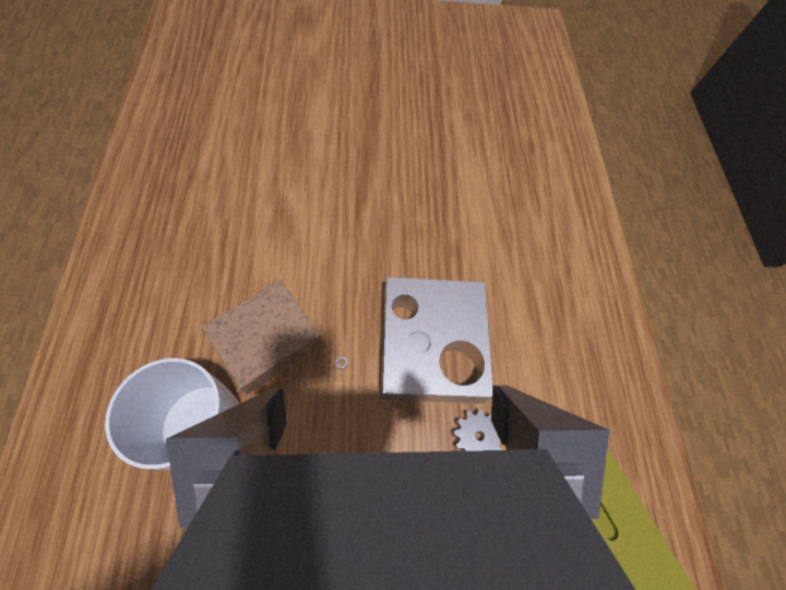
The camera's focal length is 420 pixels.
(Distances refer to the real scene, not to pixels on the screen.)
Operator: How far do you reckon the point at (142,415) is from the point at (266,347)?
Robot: 9.8 centimetres
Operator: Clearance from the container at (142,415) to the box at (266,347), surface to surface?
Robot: 0.7 centimetres
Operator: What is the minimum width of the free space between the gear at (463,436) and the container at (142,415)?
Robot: 17.0 centimetres
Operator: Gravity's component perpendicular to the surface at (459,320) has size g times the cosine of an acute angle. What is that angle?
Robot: 0 deg
